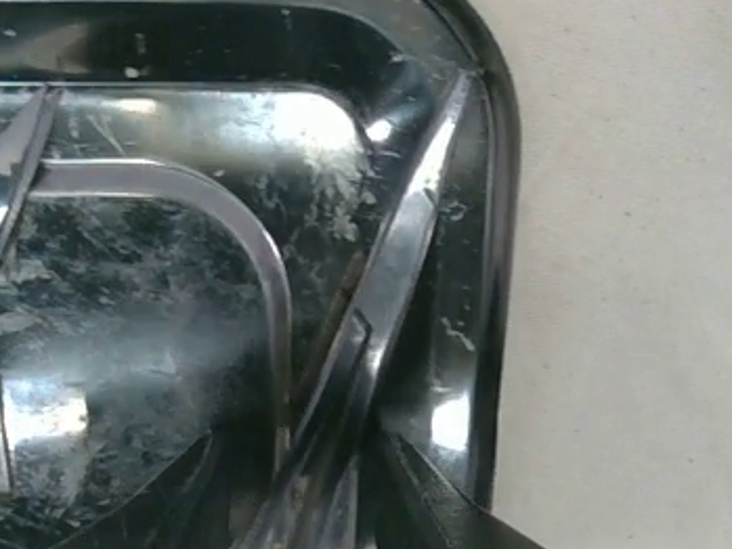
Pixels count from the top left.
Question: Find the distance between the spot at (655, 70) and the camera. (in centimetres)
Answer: I'd say 14.8 cm.

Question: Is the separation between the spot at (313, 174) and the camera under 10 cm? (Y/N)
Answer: N.

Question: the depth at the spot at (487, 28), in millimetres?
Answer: I'd say 138 mm.

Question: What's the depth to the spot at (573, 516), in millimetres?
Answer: 165 mm, roughly.

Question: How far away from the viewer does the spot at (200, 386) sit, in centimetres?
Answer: Roughly 14.4 cm from the viewpoint.

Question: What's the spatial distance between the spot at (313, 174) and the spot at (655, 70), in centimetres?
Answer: Looks like 6.1 cm.

